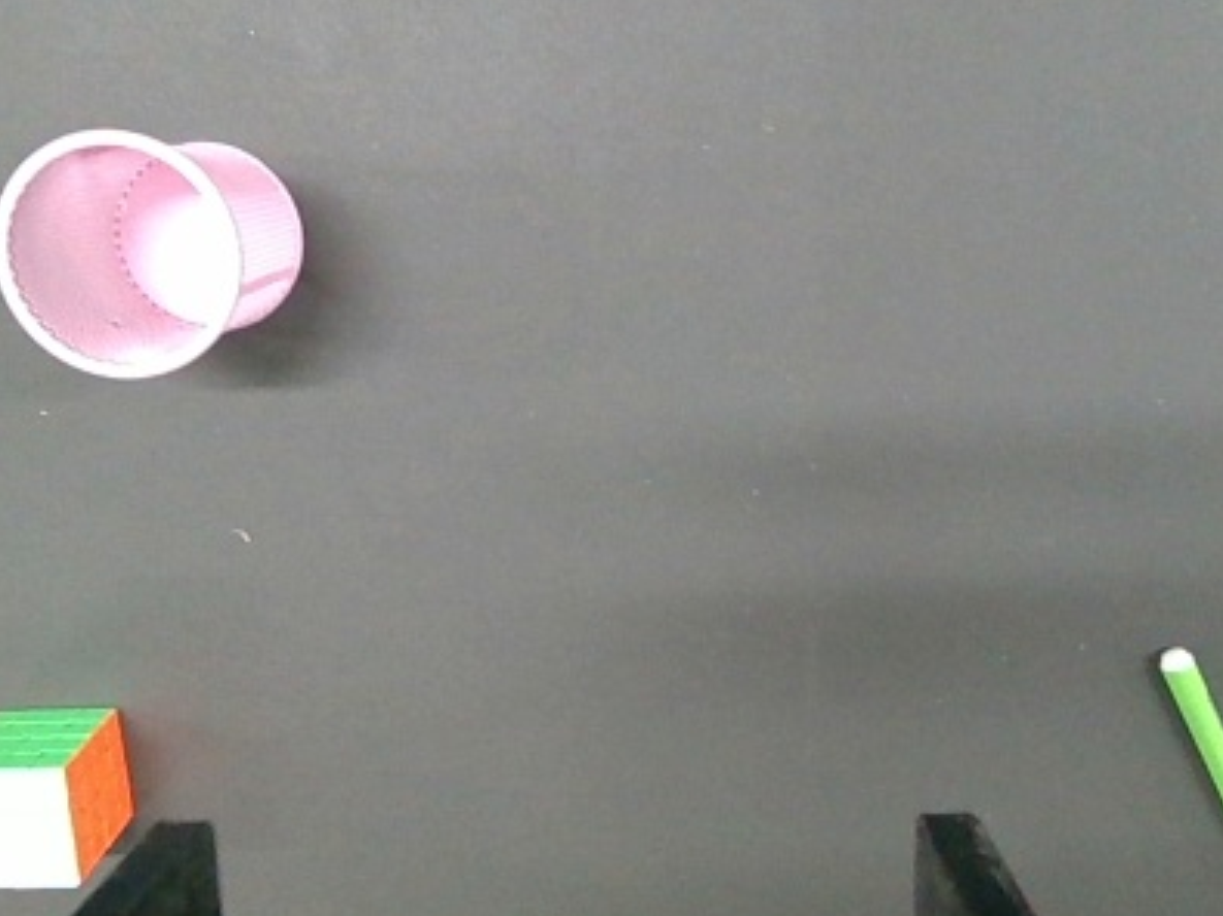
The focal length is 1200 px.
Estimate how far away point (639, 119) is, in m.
0.514
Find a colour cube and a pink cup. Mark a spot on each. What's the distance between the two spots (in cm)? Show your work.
Colour cube: pixel (32, 799), depth: about 52.9 cm
Pink cup: pixel (147, 249), depth: about 50.6 cm
Difference in the image plane: about 24.8 cm
Depth difference = 52.9 - 50.6 = 2.3 cm
Distance = sqrt(difference in the image plane^2 + depth difference^2) = sqrt(24.8^2 + 2.3^2) = 24.9 cm
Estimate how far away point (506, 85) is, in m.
0.511
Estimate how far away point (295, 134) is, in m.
0.516
